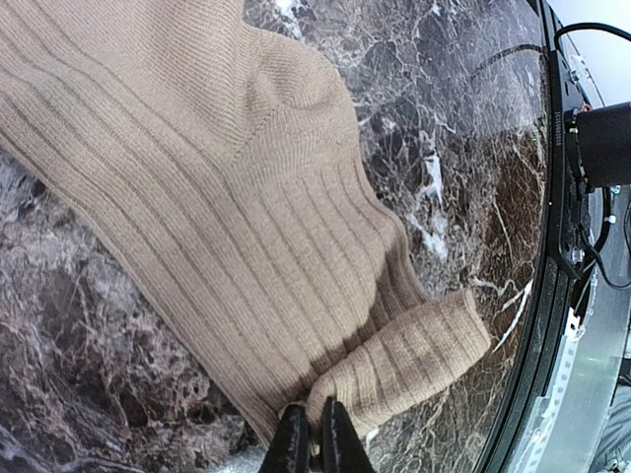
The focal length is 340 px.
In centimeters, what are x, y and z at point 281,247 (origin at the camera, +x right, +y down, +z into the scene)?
(-0.7, 0.3, 9.4)

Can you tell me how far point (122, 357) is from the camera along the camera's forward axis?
0.075 metres

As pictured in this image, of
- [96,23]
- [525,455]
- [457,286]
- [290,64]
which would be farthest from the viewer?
[525,455]

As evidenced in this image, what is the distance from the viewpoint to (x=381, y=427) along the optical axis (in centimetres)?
11.5

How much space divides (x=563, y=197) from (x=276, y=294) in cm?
21.0

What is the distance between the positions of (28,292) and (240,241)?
0.059 metres

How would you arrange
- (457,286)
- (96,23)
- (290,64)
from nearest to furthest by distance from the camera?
(96,23) → (290,64) → (457,286)

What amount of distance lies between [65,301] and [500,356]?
7.63 inches

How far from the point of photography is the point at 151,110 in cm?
7.5

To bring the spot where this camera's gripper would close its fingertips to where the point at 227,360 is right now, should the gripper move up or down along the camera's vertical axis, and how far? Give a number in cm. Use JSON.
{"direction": "up", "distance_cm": 2.1}

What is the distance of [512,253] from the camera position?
6.32 inches

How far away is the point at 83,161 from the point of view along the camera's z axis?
68 mm

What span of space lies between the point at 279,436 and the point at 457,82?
0.164 m

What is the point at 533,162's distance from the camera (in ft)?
0.590

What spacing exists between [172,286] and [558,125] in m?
0.273

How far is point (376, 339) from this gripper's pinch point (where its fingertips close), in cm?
3.0

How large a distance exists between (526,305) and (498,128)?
0.345 ft

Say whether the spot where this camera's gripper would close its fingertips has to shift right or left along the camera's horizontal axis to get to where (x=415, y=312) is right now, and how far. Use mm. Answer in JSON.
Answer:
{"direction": "right", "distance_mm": 29}

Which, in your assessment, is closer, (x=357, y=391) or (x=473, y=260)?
(x=357, y=391)

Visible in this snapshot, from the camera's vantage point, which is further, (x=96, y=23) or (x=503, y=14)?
(x=503, y=14)

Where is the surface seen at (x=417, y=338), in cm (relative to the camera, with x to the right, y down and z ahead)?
(3.2, 2.9, 9.2)

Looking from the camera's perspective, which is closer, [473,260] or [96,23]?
[96,23]

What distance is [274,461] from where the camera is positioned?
0.062 metres

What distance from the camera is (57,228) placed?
69 mm

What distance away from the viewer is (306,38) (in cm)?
10.3

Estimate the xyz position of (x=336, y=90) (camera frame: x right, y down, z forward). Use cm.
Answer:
(1.0, -4.8, 10.2)

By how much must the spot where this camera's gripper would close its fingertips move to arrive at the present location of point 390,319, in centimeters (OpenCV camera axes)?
(2.6, -2.6, 1.6)
